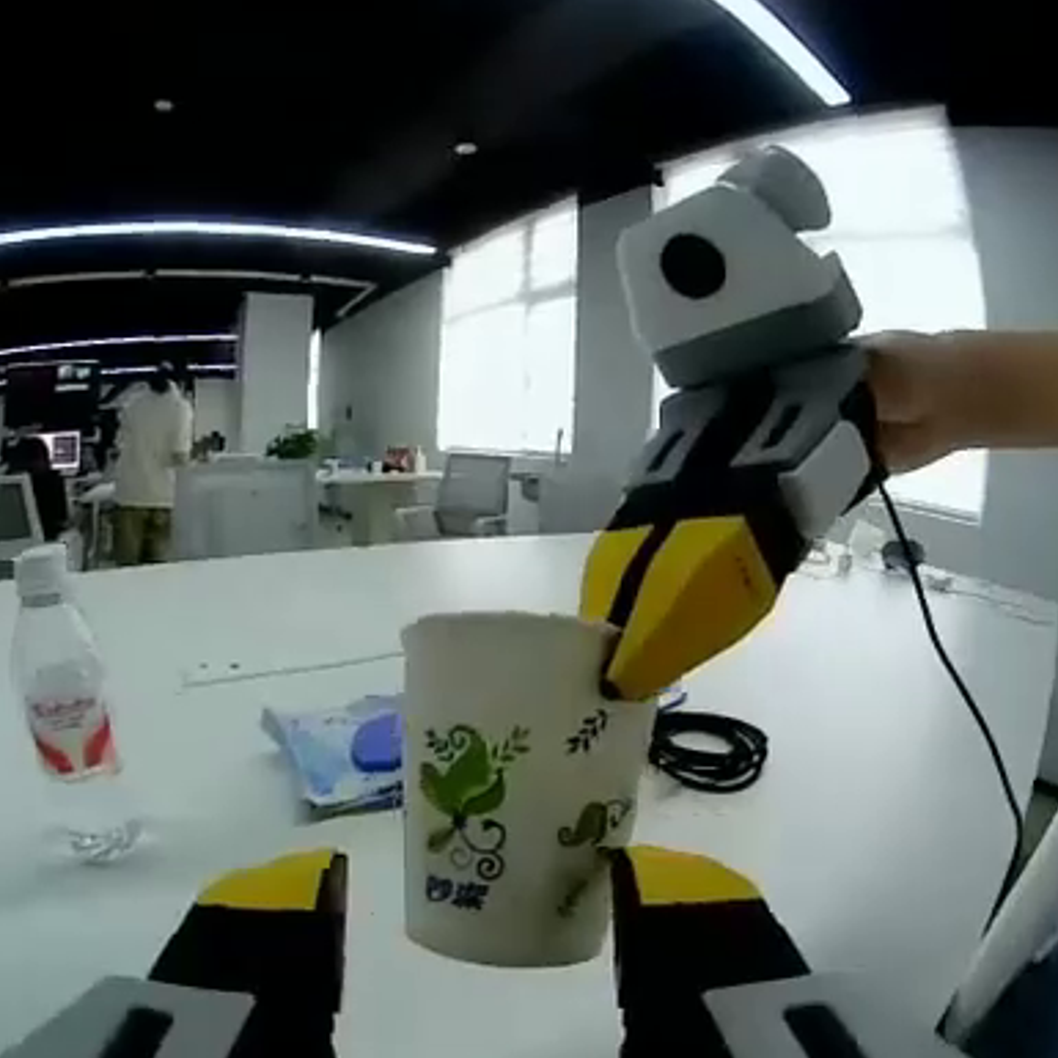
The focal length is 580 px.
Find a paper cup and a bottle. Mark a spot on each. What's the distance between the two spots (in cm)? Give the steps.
Paper cup: at (520, 762), depth: about 12.2 cm
Bottle: at (56, 660), depth: about 22.8 cm
Offset across the image: about 21.7 cm
Depth offset = 22.8 - 12.2 = 10.6 cm
Total distance = sqrt(offset across the image^2 + depth offset^2) = sqrt(21.7^2 + 10.6^2) = 24.2 cm
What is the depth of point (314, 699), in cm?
49.5
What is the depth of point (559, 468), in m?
3.63
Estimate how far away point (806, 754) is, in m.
0.41
